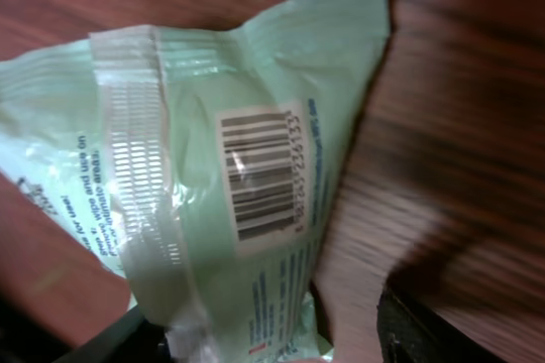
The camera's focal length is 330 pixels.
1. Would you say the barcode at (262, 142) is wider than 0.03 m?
no
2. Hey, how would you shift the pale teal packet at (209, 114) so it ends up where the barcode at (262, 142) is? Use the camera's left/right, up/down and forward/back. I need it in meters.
right by 0.010 m, down by 0.005 m and forward by 0.001 m
